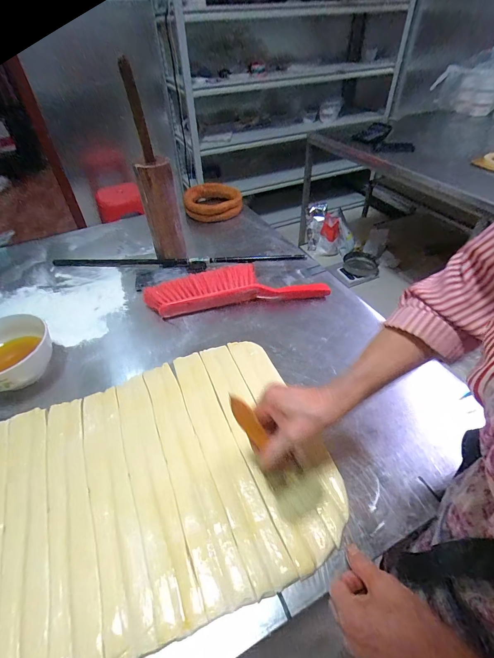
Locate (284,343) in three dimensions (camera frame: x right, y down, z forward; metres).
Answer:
(0.072, 0.027, 0.611)

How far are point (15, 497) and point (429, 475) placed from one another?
555 mm

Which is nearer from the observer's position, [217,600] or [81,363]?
[217,600]

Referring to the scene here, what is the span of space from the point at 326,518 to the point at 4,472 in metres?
0.44

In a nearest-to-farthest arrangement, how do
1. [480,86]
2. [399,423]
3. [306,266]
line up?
[399,423]
[306,266]
[480,86]

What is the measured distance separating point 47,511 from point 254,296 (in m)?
0.51

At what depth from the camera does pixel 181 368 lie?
0.58 meters

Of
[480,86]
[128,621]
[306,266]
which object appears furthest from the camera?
[480,86]

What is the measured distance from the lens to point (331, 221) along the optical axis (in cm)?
193.4

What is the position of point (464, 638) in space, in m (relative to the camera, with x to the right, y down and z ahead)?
(0.177, 0.253, 0.260)

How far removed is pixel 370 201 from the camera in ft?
7.58

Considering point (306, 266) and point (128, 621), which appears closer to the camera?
point (128, 621)

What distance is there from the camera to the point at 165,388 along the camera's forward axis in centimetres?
54.3

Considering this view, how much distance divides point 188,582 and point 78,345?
0.47 meters

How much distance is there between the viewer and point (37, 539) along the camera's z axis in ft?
1.29

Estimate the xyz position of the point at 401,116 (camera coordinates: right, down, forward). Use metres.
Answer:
(1.020, -1.399, 2.105)

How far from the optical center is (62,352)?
2.066ft

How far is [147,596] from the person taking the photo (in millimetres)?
345

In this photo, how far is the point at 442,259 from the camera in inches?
74.45

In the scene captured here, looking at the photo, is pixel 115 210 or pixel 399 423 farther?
pixel 115 210

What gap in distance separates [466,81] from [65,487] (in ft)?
9.08

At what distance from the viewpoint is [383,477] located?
43.2 centimetres

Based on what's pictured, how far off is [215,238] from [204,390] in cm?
51.4
